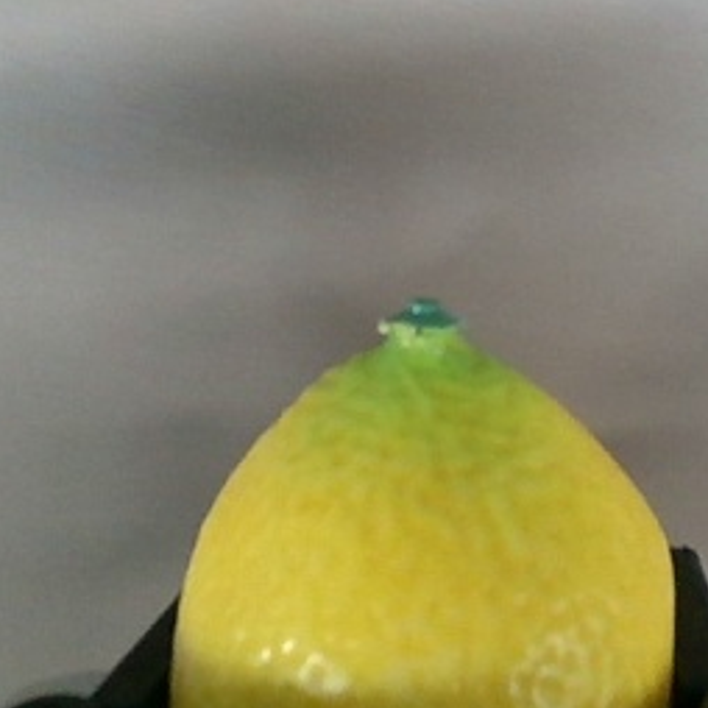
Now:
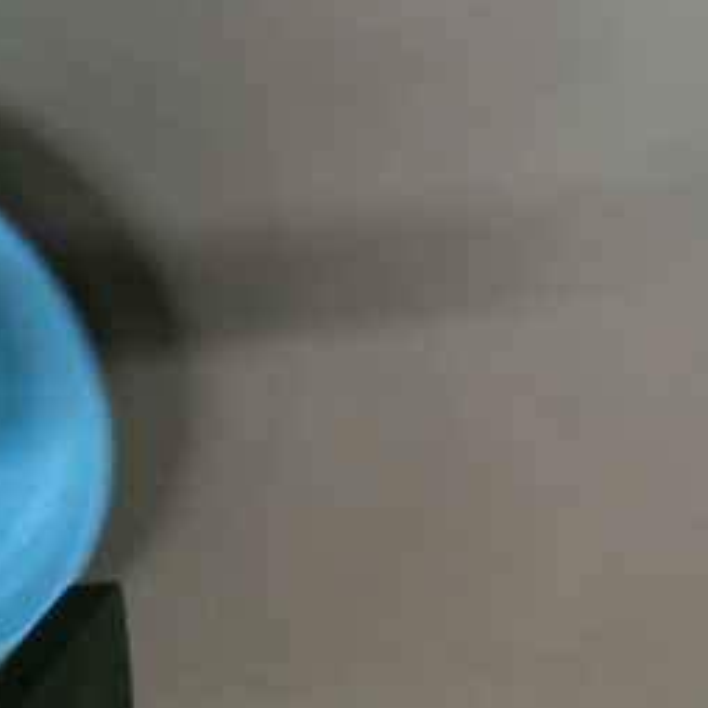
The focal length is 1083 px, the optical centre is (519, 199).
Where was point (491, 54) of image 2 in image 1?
[99, 182]
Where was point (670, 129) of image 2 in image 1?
[358, 281]
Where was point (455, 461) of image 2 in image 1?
out of view
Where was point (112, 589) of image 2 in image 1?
on the gripper
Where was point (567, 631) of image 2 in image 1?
out of view
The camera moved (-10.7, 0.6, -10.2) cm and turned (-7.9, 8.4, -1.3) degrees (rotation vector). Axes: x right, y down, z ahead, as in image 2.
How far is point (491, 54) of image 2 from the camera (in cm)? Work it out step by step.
Match in image 1: (99, 182)
Lens distortion: small
With the camera's turn undone = (99, 182) rotated by (7.9, -8.4, 1.3) degrees = (-101, 12)
Shift in x = -101 - 491 = -592 px
Pixels from centre = -101 - 519 = -620 px
Depth = (focal length * move right - pixels from centre * move ahead) / shift = (1083 * (-10.7) - (-620) * (-10.2)) / (-592) = (-11588.1 - 6324) / (-592) = -17912.1 / (-592) = 30.3 cm
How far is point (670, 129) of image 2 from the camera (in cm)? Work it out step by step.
Match in image 1: (358, 281)
Lens distortion: small
With the camera's turn undone = (358, 281) rotated by (7.9, -8.4, 1.3) degrees = (191, 126)
Shift in x = 191 - 670 = -479 px
Pixels from centre = 191 - 519 = -328 px
Depth = (focal length * move right - pixels from centre * move ahead) / shift = (1083 * (-10.7) - (-328) * (-10.2)) / (-479) = (-11588.1 - 3345.6) / (-479) = -14933.7 / (-479) = 31.2 cm
